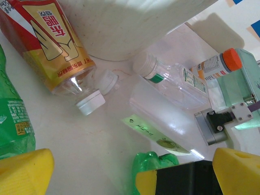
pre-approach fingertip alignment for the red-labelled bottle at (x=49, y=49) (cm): 7.8 to the left, 4.8 up
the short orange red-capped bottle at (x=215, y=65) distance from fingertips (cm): 35.7
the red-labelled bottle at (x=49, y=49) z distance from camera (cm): 14.9
